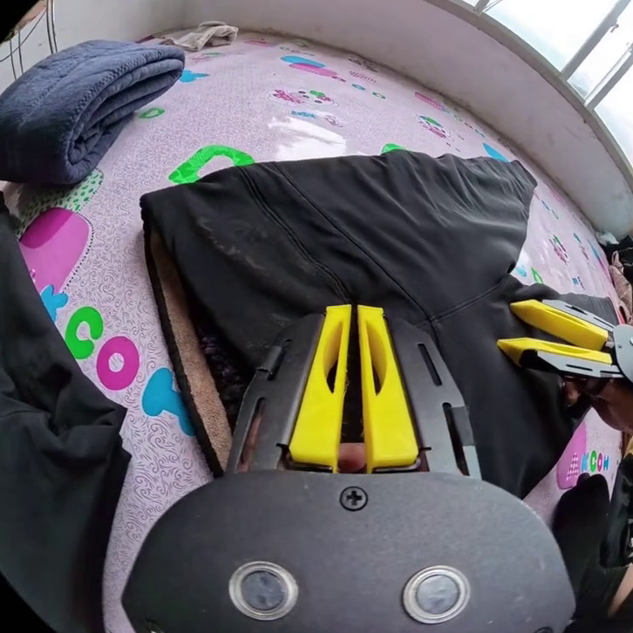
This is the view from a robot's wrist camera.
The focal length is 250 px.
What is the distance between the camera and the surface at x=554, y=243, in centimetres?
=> Approximately 43.6 cm.
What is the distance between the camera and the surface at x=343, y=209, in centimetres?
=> Approximately 23.0 cm.
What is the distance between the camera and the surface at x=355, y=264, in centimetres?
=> Approximately 20.5 cm.
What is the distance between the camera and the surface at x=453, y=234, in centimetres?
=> Approximately 25.7 cm.
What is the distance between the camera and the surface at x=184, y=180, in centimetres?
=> Approximately 23.3 cm.
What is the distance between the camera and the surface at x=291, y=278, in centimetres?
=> Approximately 18.7 cm.
